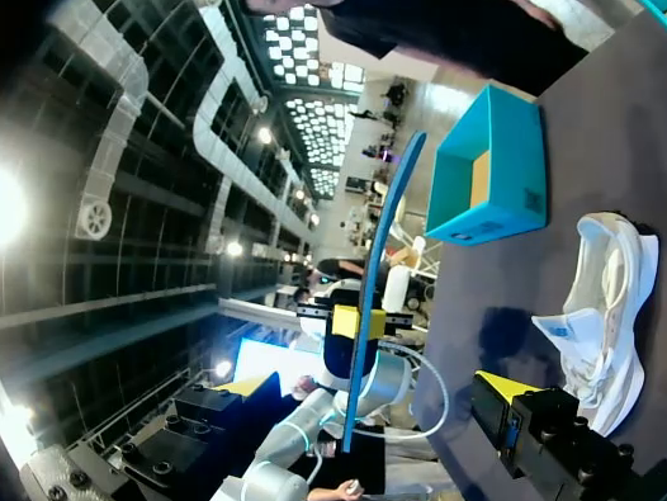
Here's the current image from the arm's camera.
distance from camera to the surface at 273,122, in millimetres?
~7508 mm
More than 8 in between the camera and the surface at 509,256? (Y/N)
Y
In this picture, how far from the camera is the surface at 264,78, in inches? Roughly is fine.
~246 in
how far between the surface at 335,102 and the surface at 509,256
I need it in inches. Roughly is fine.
~308 in
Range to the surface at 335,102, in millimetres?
~6981 mm
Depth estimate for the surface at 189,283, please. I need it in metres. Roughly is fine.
~6.26 m
